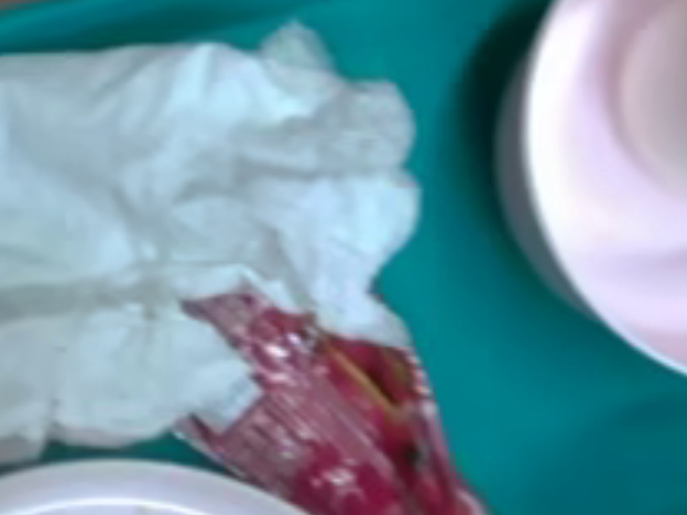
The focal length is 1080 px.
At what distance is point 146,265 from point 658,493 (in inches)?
6.09

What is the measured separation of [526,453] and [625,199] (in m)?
0.071

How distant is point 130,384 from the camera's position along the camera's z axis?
26.4cm

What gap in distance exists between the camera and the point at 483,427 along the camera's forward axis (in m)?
0.304

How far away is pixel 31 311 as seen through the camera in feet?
0.841

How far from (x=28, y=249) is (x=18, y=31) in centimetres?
5.7

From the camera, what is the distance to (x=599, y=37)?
27.6cm

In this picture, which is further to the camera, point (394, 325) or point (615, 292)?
point (615, 292)

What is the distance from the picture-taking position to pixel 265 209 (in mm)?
251

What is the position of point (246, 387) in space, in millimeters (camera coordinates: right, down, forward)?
(-25, 33, 271)

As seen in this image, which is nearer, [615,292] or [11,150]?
[11,150]

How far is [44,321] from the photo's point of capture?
25.4cm

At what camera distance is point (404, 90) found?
0.989 feet

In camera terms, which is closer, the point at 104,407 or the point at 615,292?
the point at 104,407

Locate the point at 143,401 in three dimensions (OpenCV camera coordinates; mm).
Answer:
(-50, 36, 267)

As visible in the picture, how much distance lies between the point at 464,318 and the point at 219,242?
3.12 inches

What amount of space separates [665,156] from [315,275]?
9.4cm

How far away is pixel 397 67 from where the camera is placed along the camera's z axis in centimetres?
30.1

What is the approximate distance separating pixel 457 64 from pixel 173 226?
0.312 ft

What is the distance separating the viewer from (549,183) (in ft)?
0.867

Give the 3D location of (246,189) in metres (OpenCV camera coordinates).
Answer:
(-0.023, -0.016, 0.253)
